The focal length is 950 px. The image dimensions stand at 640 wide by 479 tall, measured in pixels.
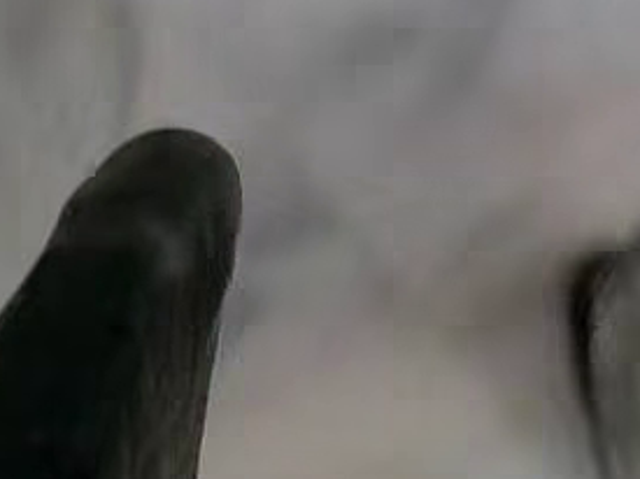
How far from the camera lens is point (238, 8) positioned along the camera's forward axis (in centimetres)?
61.2

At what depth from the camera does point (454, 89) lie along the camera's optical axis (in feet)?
1.98

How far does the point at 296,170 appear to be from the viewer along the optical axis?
2.078 ft

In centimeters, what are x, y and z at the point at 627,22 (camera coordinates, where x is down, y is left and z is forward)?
(-13.8, -19.5, 57.6)

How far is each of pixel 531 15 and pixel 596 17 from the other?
4.1cm

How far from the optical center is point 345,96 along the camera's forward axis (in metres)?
0.62

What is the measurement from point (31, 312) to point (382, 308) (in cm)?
58.4

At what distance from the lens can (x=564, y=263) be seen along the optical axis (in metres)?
0.62

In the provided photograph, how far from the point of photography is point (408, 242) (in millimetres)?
633

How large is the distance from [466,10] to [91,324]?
556 millimetres

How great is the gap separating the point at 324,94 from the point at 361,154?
0.05 metres

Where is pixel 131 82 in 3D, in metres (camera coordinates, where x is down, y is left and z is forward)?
(-0.107, 0.126, 0.641)

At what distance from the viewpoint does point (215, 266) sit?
9.1 cm

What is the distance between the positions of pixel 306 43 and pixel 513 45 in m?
0.13

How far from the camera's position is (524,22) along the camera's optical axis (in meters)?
0.58

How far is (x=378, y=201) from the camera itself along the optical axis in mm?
630

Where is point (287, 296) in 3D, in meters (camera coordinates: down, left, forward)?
(0.038, 0.021, 0.657)
